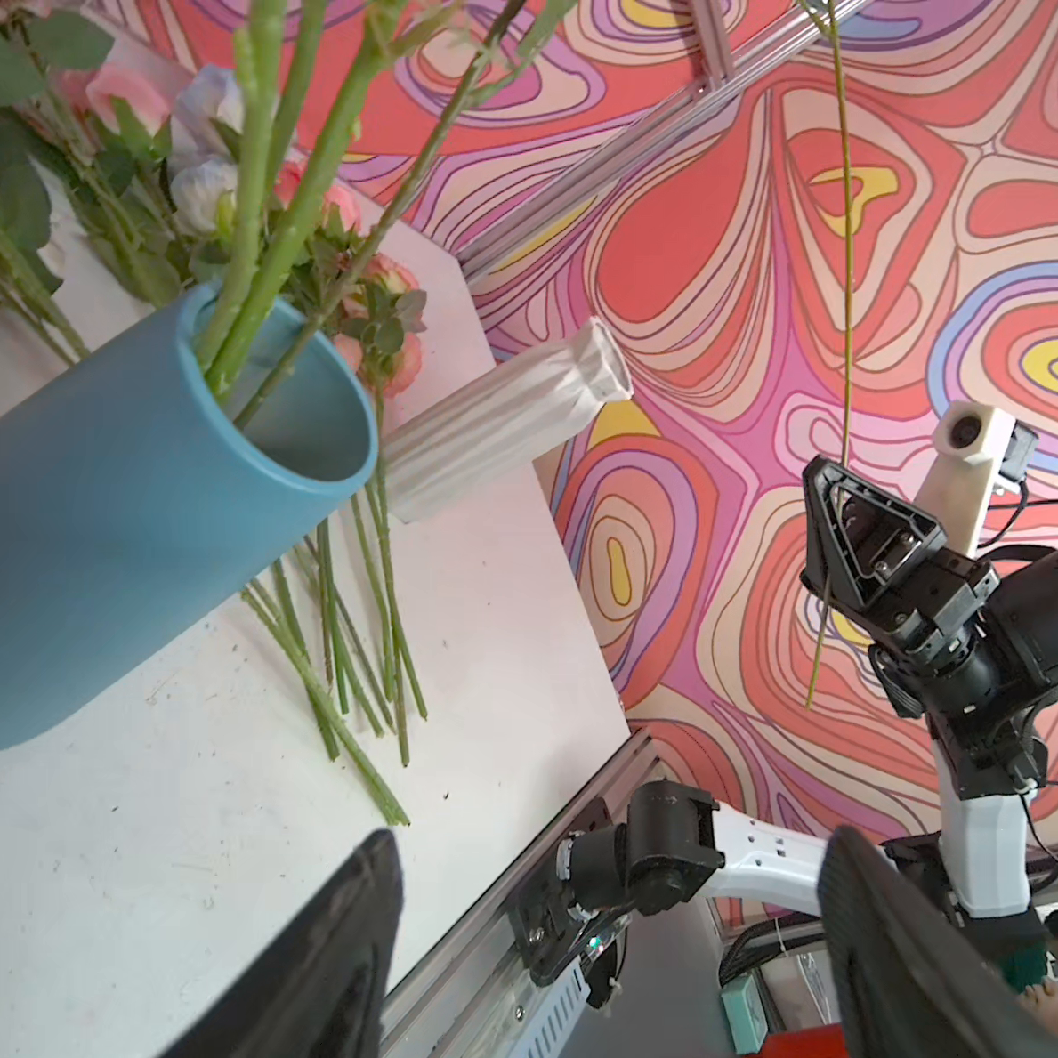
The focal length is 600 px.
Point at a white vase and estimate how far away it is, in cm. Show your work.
Location: (538, 398)
Endpoints: (476, 379), (523, 463)
Apparent size = sqrt((523 - 476)^2 + (463 - 379)^2) = 96 px
Physical size ≈ 7.7 cm
Depth = focal length * physical size / apparent size = 600 * 7.7 / 96 = 48.1 cm
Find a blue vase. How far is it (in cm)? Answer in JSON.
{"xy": [111, 509], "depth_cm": 17.0}
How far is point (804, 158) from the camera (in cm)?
79.1
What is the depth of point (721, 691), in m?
0.822
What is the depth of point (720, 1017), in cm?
72.2
